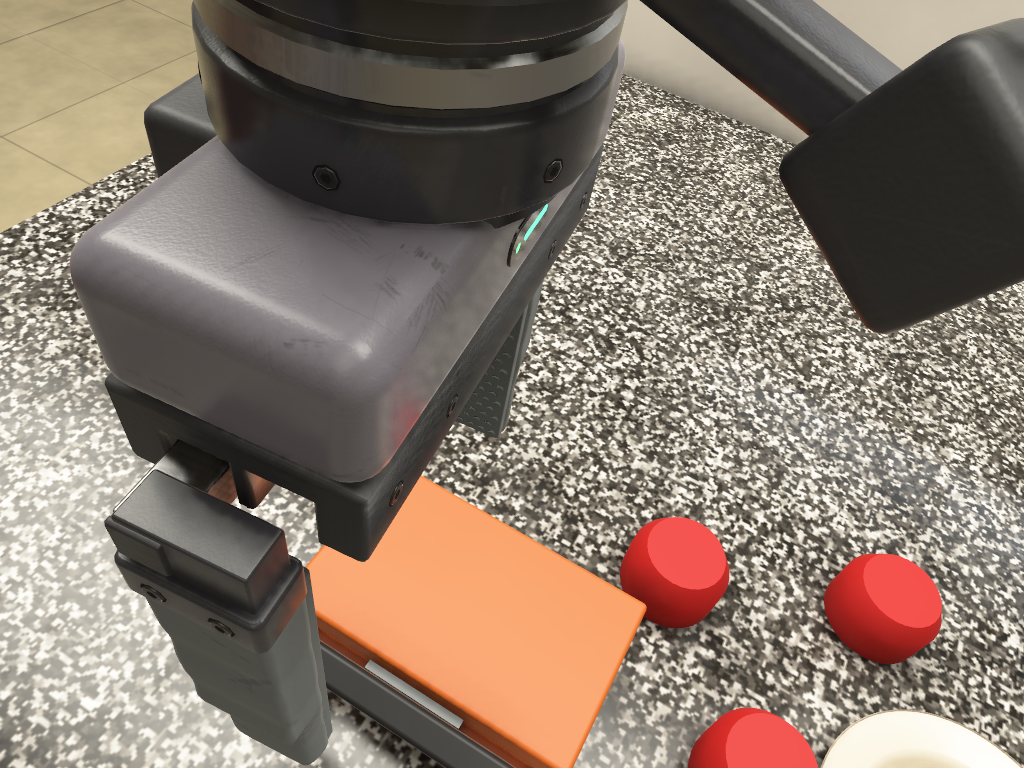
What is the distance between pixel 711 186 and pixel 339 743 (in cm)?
72.8

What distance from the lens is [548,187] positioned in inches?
4.45

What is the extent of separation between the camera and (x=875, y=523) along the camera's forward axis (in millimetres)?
618

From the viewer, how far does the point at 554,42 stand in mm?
97

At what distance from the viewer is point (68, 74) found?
2554 mm

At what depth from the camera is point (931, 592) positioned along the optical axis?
1.735ft

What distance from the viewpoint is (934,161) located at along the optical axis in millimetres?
75

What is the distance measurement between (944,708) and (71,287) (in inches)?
29.28

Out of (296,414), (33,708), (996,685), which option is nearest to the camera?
(296,414)

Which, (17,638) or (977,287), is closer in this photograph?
(977,287)

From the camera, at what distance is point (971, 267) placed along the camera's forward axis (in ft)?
0.25

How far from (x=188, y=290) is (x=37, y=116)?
2813mm

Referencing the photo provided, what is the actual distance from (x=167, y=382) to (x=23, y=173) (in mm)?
2552

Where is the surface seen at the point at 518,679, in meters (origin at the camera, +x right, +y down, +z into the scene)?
(0.003, 0.158, 0.411)

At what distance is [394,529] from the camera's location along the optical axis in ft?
1.50

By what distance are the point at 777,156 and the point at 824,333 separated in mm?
329

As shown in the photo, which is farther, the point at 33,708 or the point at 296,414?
the point at 33,708

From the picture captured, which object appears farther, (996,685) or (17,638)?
(996,685)

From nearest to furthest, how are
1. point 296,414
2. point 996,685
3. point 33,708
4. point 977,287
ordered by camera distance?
point 977,287
point 296,414
point 33,708
point 996,685

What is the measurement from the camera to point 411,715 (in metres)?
0.36

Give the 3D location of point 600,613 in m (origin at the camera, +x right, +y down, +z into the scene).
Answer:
(0.051, 0.133, 0.444)

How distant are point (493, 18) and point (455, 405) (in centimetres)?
7.0

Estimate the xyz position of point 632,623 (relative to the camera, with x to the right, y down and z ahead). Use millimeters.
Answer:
(70, 138, 443)
